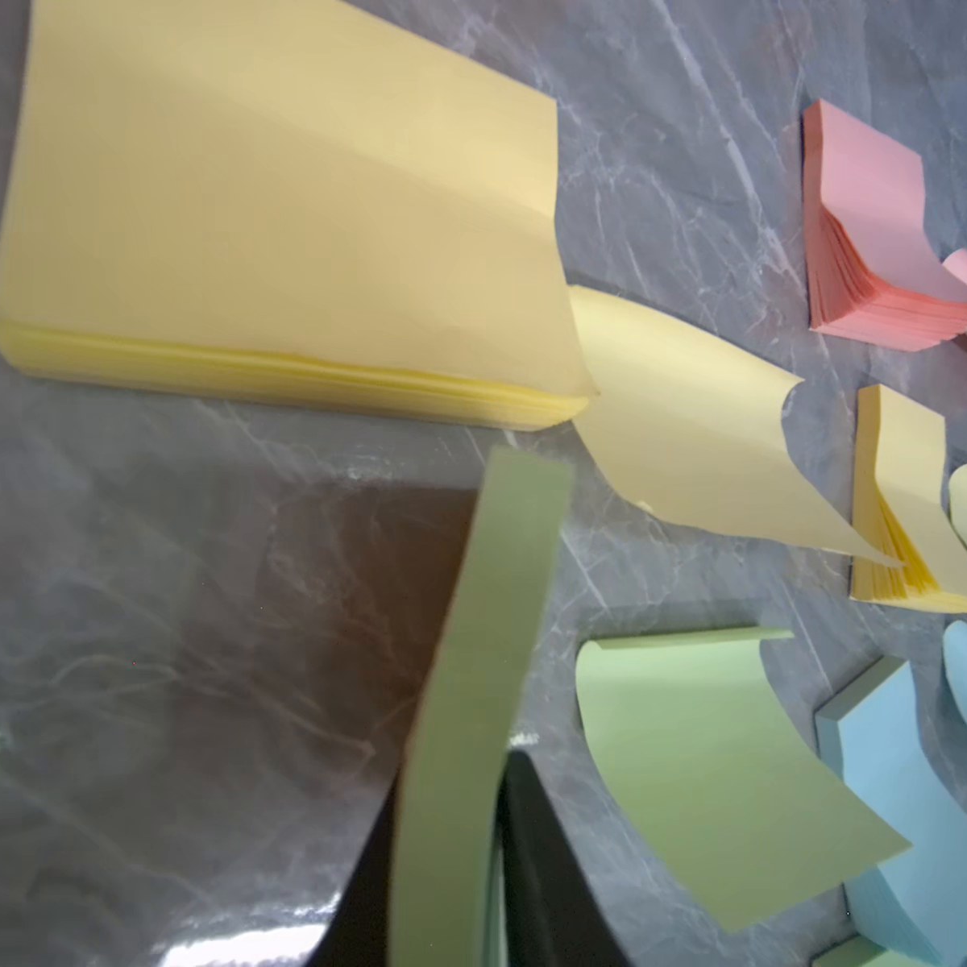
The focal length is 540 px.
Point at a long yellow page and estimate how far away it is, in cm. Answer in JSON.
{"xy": [284, 183], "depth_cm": 10.0}
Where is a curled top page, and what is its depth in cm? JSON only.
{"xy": [682, 434], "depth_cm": 15.2}
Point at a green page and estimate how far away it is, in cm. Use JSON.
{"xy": [703, 736], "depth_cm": 14.9}
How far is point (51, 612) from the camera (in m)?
0.09
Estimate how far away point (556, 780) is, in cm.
13.7
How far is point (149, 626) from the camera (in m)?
0.10
